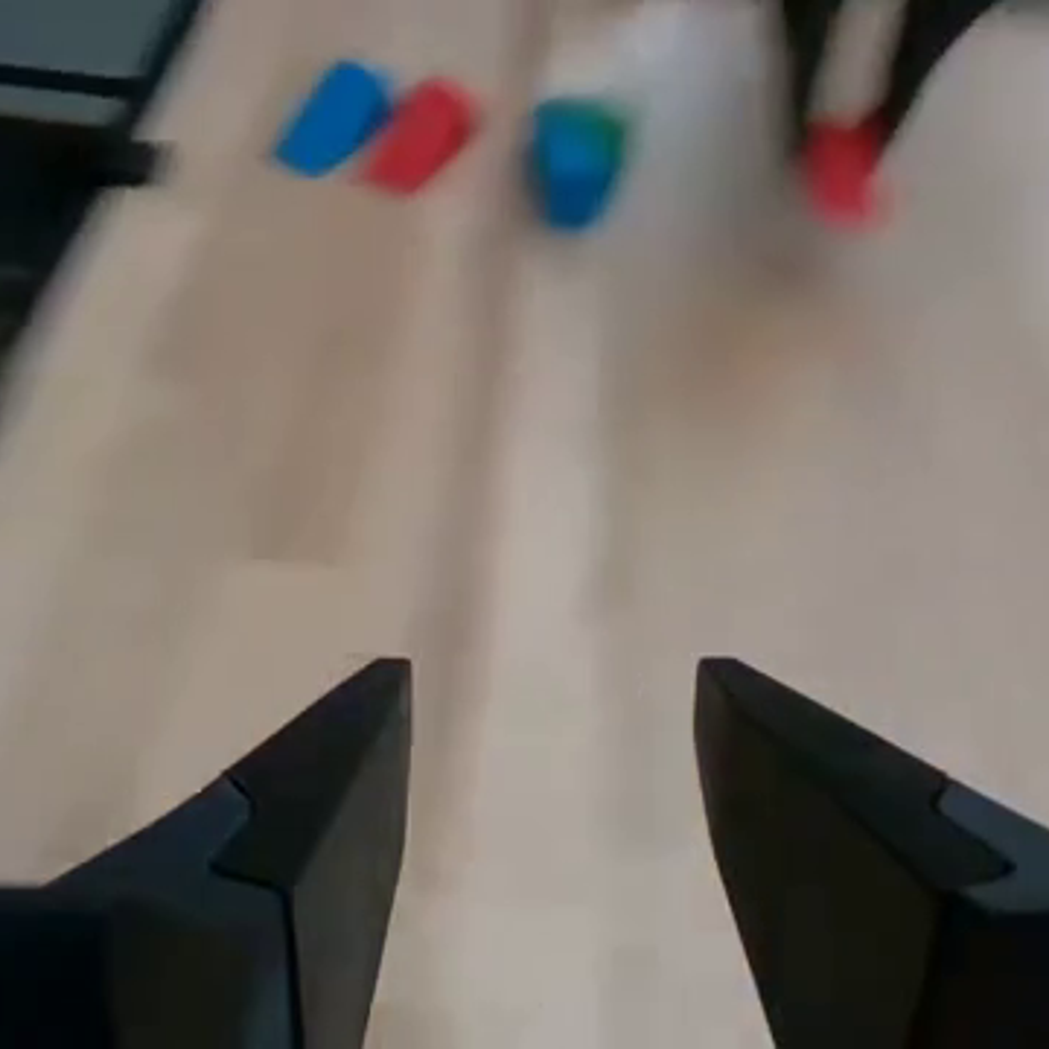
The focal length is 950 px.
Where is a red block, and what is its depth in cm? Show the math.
Location: (429, 132)
Endpoints: (373, 182), (462, 94)
Span in the image = sqrt((462 - 373)^2 + (182 - 94)^2) = 125 px
Real span ≈ 6.0 cm
Depth = focal length * real span / span in the image = 950 * 6.0 / 125 = 45.6 cm
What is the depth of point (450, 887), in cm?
26.2
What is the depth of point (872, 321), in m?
0.40
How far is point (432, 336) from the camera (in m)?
0.38
